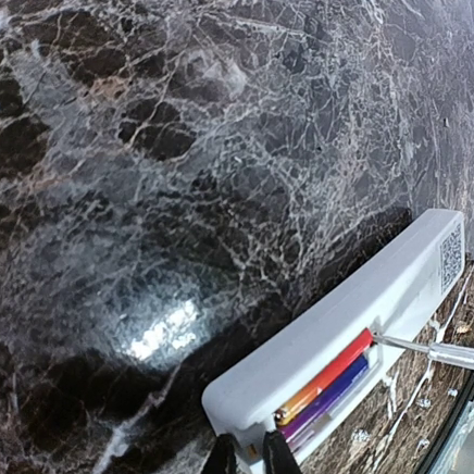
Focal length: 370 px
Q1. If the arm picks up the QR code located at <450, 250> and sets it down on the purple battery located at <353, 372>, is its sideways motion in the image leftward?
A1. yes

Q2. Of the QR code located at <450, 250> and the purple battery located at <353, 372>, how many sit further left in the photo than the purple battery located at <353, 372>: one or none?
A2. none

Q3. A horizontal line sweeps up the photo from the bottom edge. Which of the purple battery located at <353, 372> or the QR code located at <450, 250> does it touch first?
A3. the purple battery

